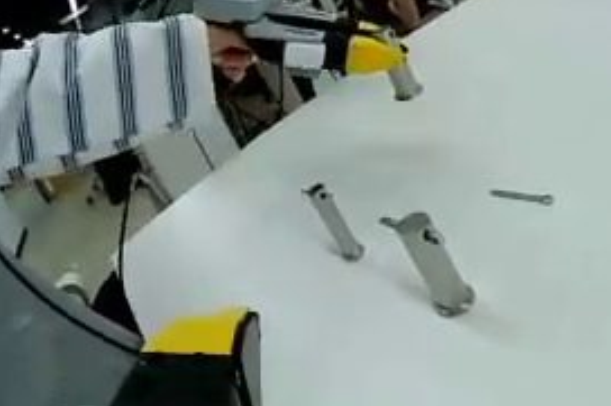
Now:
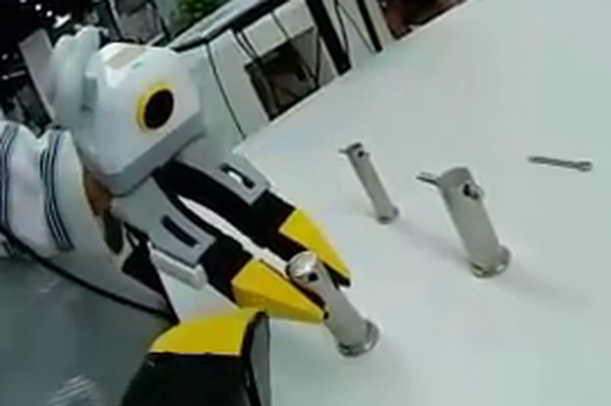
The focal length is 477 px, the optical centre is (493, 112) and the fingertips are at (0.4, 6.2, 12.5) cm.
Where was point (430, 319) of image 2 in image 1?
[395, 362]
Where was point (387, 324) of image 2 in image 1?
[353, 367]
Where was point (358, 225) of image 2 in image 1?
[322, 263]
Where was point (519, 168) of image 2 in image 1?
[482, 204]
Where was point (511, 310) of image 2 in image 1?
[477, 349]
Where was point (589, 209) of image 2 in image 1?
[553, 243]
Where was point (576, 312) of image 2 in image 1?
[543, 350]
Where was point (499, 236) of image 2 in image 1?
[463, 276]
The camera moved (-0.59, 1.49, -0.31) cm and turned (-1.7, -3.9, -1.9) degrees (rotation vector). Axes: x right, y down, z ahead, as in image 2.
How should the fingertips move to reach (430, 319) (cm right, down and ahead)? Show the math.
Same point in image 1: (395, 362)
Lens distortion: too large to triangulate
Estimated depth ≈ 24.5 cm
Right of the camera ≈ -3.5 cm
Down from the camera ≈ 11.5 cm
From the fingertips = (right, down, depth) - fingertips = (-3.5, 11.5, 24.5) - (0.4, 6.2, 12.5) = (-3.9, 5.3, 12.0) cm
Would the fingertips close on that exact spot? no
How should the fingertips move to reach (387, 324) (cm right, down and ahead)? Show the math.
Same point in image 1: (353, 367)
Lens distortion: too large to triangulate
Estimated depth ≈ 25.0 cm
Right of the camera ≈ -6.1 cm
Down from the camera ≈ 12.2 cm
From the fingertips = (right, down, depth) - fingertips = (-6.1, 12.2, 25.0) - (0.4, 6.2, 12.5) = (-6.5, 6.0, 12.5) cm
Would the fingertips close on that exact spot? no
